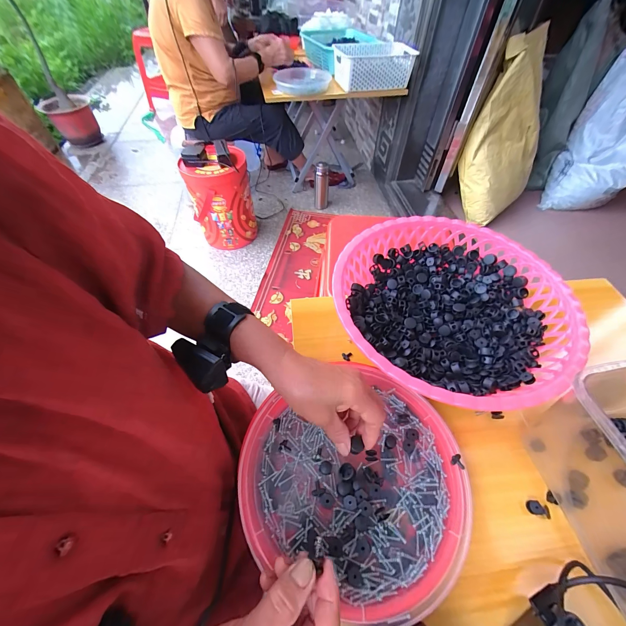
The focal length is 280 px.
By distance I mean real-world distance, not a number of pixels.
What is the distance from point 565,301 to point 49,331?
20.39 inches

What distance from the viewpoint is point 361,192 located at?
5.257 feet

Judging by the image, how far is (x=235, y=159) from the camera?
104.6 centimetres

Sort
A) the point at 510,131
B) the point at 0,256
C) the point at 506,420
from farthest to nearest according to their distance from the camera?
1. the point at 510,131
2. the point at 506,420
3. the point at 0,256

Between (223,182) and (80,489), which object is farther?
(223,182)

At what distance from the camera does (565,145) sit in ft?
4.77

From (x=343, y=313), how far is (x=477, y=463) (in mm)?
244

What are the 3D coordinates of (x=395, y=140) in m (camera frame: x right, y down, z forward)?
(0.405, -0.842, 1.379)

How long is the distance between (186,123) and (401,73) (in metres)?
0.93

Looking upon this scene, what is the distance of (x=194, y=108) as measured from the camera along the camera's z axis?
3.657 feet

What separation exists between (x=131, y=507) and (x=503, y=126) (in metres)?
1.75

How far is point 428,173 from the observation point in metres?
1.41

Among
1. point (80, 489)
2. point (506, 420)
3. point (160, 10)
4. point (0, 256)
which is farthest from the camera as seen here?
point (160, 10)

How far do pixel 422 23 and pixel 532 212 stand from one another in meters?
1.09

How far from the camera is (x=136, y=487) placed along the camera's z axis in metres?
0.21

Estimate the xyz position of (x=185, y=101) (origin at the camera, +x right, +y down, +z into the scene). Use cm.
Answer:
(-49.4, -82.4, 109.6)

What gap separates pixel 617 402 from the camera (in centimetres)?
37.0

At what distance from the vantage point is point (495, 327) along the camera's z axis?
0.39 meters

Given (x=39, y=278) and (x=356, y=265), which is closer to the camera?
(x=39, y=278)

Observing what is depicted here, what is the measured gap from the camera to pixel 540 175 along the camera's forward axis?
5.157 feet

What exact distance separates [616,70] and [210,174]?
1877mm

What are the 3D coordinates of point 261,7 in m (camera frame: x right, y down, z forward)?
(-0.333, -1.968, 1.819)

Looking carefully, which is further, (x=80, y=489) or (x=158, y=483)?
(x=158, y=483)
